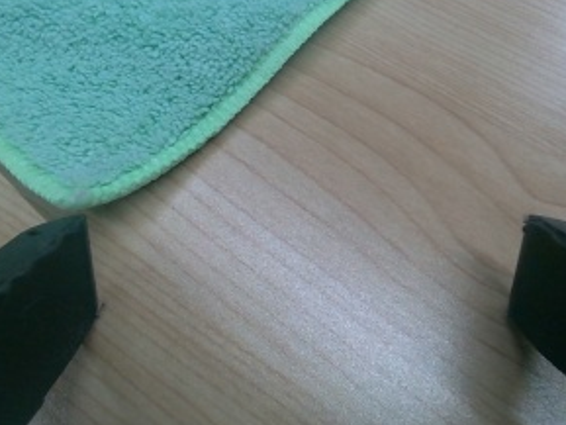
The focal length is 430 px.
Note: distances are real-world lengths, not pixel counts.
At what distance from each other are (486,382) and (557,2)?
0.419ft

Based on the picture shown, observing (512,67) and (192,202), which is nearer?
(192,202)

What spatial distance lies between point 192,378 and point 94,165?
0.053 m

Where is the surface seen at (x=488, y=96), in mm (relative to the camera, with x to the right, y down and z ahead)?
(60, -34, 126)

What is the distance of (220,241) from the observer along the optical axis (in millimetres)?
103

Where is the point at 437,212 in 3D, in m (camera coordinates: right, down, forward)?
(0.039, 0.000, 0.109)

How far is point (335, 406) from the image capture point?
0.089 metres

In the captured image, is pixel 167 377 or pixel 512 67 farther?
pixel 512 67

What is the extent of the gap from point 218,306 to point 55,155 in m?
0.052

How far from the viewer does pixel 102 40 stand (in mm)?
113

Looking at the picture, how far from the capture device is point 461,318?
9.8 cm

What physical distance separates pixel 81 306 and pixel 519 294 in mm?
83

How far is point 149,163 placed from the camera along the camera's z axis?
10.8 cm

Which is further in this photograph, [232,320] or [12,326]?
[232,320]

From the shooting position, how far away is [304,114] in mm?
121

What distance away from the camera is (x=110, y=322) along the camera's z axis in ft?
0.308

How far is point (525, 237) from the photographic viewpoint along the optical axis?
0.267 feet

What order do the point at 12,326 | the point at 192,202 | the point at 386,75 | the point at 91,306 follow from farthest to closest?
the point at 386,75 → the point at 192,202 → the point at 91,306 → the point at 12,326

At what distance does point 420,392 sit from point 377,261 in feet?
0.097

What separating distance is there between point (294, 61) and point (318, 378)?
0.090m

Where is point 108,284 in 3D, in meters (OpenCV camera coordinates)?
(-0.041, 0.017, 0.098)

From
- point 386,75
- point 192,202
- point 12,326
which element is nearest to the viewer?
point 12,326

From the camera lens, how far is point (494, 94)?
0.414 ft
